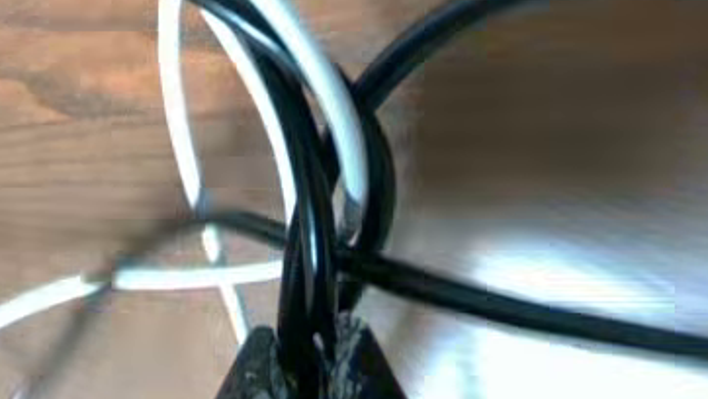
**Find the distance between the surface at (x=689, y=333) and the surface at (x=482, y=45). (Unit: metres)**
That's roughly 0.056 m.

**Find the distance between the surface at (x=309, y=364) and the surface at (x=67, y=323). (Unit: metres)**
That's roughly 0.118 m.

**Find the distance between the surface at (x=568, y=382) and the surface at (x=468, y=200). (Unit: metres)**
That's roughly 0.036 m.

